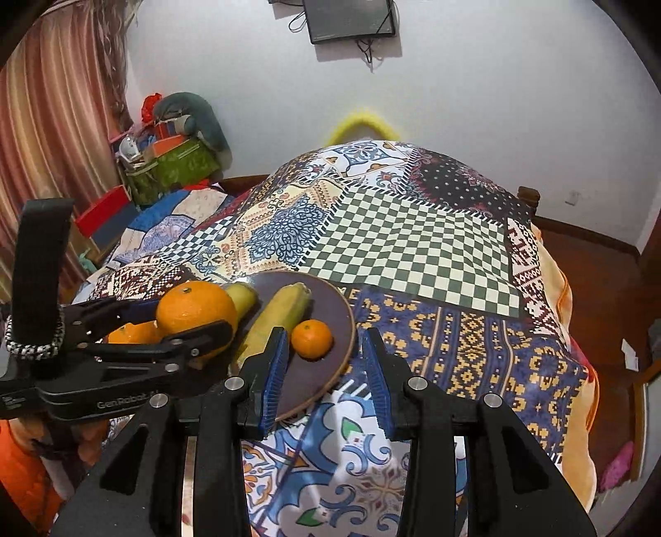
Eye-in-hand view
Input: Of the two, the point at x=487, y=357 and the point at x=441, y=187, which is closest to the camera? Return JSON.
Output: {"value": "point at x=487, y=357"}
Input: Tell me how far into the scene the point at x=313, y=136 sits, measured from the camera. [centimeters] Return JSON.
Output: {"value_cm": 124.9}
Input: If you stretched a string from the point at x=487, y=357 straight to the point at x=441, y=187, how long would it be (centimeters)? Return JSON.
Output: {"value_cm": 31.4}
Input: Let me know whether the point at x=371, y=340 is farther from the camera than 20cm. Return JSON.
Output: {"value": false}
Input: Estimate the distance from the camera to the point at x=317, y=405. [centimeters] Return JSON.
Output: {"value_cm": 17.2}
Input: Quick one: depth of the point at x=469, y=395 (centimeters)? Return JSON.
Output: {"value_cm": 15.7}
